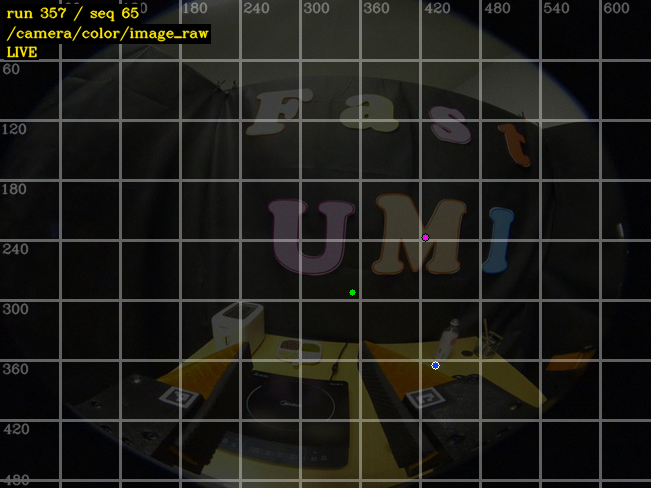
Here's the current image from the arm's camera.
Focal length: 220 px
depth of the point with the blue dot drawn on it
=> Its depth is about 561mm.
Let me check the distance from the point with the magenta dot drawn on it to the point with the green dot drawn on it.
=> roughly 328mm
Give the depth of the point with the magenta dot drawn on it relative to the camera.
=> That's 682mm.
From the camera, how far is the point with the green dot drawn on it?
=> Maybe 724mm.
